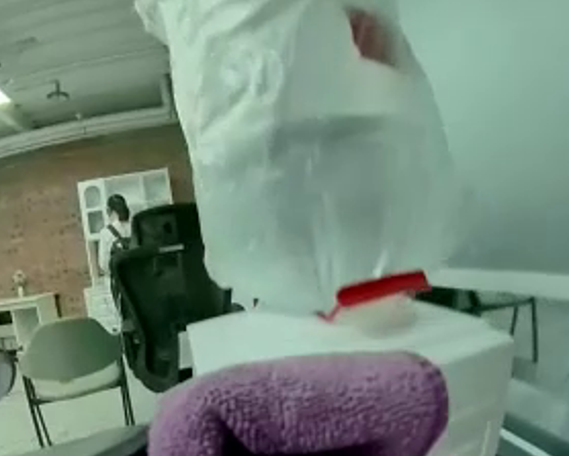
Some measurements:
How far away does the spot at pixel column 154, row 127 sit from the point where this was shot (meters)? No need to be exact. It's about 3.25 m away.
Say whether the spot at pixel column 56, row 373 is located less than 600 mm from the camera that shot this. No.
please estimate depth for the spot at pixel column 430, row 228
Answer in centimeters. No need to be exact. I'd estimate 27 cm.
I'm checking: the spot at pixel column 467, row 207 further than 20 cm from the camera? Yes.
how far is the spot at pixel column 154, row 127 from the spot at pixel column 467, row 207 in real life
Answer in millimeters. About 3551 mm apart.
